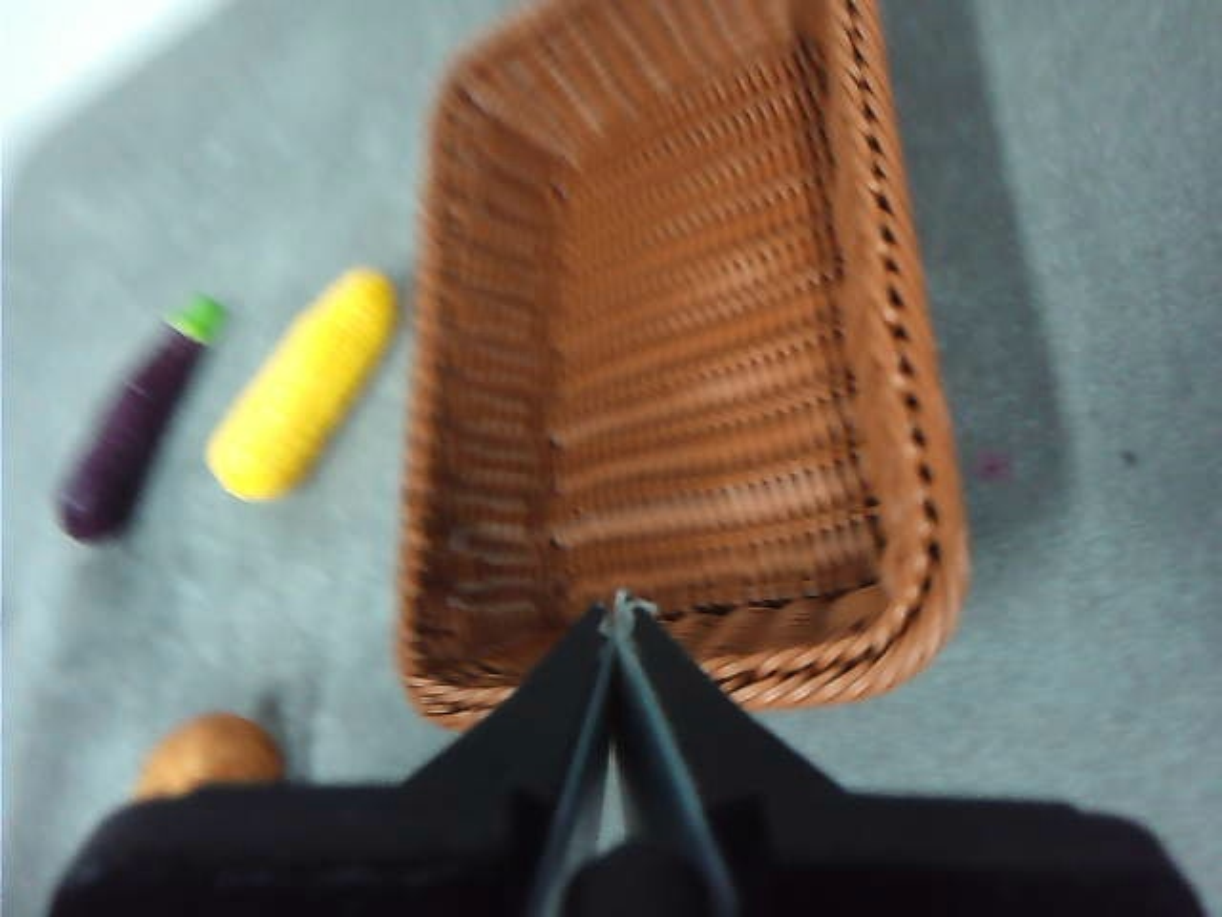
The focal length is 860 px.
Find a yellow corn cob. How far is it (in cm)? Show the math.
Location: (277, 425)
Opposite edges: (233, 491), (383, 275)
Span in the image = sqrt((383 - 233)^2 + (491 - 275)^2) = 263 px
True span ≈ 13.5 cm
Distance from the camera = focal length * true span / span in the image = 860 * 13.5 / 263 = 44.1 cm
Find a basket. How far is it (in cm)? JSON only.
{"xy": [680, 405], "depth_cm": 32.3}
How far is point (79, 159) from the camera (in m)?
0.79
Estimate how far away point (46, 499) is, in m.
0.62
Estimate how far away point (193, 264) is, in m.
0.60
